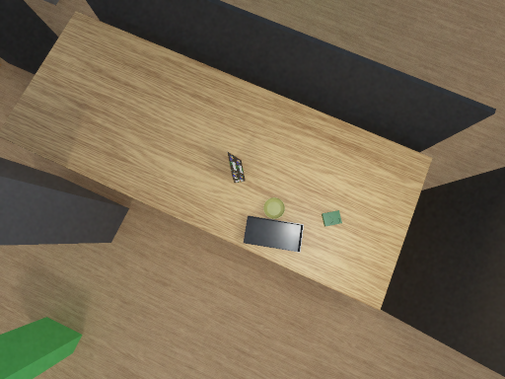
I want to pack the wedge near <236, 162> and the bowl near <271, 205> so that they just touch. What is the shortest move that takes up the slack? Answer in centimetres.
13 cm.
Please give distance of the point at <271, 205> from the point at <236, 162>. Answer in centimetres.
23 cm.
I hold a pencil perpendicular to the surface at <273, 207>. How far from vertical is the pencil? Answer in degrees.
1°.
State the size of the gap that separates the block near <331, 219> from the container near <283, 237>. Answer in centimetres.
9 cm.
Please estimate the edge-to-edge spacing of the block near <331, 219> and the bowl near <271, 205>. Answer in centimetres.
16 cm.
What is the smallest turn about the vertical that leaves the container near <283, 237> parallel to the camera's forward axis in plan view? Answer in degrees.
82°.
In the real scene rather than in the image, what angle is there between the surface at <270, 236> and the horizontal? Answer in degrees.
0°.
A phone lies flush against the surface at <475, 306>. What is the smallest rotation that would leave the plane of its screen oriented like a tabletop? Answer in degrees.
90°.
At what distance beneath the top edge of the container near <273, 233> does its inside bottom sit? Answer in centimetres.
5 cm.
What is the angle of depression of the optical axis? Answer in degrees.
80°.
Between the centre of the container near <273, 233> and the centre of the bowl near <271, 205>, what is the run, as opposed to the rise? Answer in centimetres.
10 cm.
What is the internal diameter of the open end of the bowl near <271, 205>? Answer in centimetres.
9 cm.
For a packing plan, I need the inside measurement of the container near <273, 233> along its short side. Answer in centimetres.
11 cm.
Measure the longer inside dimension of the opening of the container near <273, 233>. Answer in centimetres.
22 cm.
